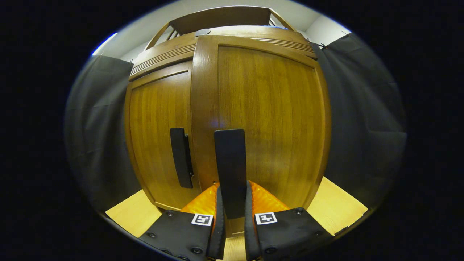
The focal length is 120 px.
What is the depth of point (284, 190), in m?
0.208
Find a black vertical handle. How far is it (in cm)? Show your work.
Location: (230, 170)
Endpoints: (218, 175), (246, 173)
Apparent span = sqrt((246 - 218)^2 + (175 - 173)^2) = 28 px
Real span ≈ 3.1 cm
Depth = focal length * real span / apparent span = 120 * 3.1 / 28 = 13.3 cm
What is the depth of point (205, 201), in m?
0.097
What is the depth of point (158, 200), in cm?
28.6
